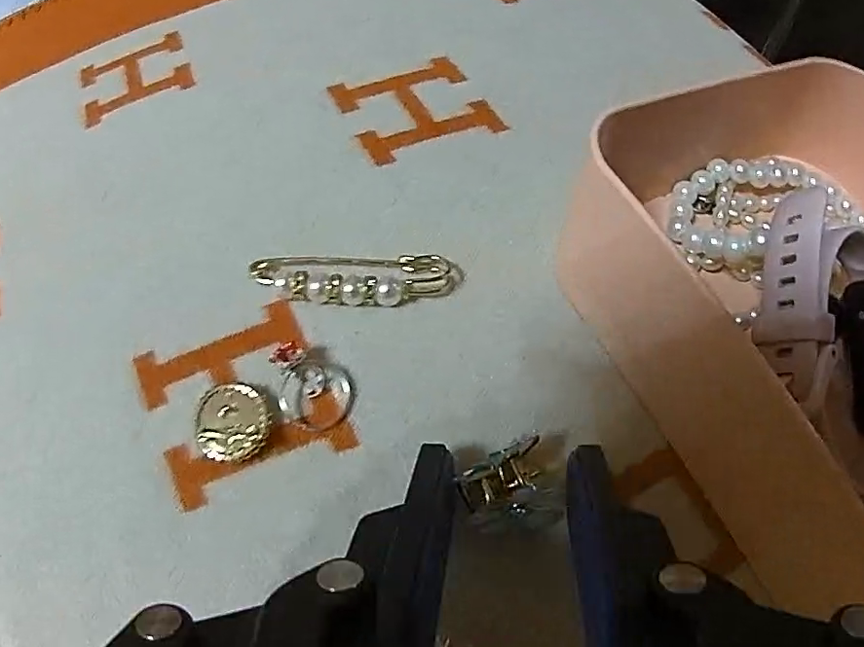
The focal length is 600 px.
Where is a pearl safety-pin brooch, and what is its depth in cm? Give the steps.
Pixel: (358, 280)
Edges: (260, 284), (464, 280)
Apparent span = sqrt((464 - 260)**2 + (284 - 280)**2) = 204 px
Actual span ~ 5.4 cm
Depth = focal length * actual span / apparent span = 600 * 5.4 / 204 = 15.9 cm
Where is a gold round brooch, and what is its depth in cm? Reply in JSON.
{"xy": [232, 424], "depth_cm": 12.9}
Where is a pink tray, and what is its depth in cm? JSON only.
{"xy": [602, 278], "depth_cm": 13.8}
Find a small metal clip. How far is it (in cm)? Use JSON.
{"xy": [505, 487], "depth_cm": 12.2}
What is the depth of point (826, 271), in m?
0.11
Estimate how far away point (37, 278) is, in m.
0.14
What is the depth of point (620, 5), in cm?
23.8
